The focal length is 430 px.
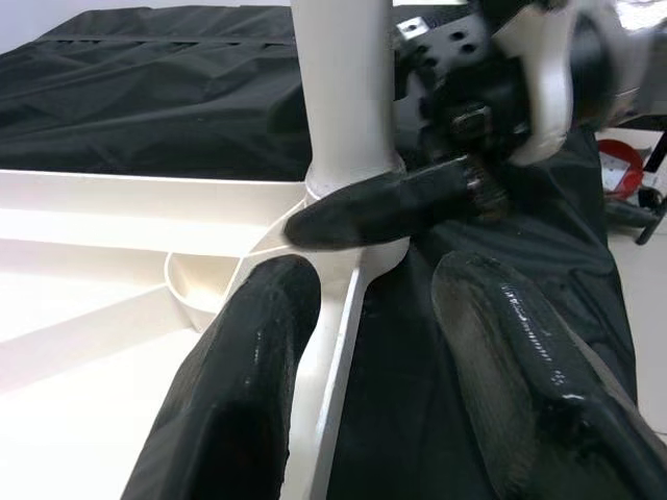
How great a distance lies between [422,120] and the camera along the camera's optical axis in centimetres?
17.0

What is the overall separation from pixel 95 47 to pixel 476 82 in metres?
0.448

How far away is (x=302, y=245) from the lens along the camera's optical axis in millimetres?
163

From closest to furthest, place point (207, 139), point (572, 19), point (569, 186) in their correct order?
point (572, 19)
point (569, 186)
point (207, 139)

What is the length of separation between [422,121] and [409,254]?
2.42 inches

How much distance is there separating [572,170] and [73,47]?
0.500 metres

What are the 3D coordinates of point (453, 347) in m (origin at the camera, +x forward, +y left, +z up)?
(0.091, -0.025, -0.021)

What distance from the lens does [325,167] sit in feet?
0.540

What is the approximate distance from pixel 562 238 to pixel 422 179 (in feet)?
0.334

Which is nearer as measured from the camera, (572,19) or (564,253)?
(572,19)

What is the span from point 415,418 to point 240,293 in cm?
9.5

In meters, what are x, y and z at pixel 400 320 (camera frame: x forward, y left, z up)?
(0.175, -0.026, -0.030)

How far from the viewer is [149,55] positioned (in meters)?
0.406

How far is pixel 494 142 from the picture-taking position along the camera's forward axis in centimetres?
15.5

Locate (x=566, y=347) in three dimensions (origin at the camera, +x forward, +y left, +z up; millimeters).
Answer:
(62, -33, -14)

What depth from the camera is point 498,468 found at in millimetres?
70

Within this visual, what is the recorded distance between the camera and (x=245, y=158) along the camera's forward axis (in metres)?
0.273

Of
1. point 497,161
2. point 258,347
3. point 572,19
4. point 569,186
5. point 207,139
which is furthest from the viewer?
point 207,139

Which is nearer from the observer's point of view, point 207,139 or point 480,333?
point 480,333

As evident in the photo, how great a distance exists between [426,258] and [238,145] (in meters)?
0.151

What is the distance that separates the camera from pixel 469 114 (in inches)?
5.84

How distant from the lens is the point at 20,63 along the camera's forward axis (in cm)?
44.1
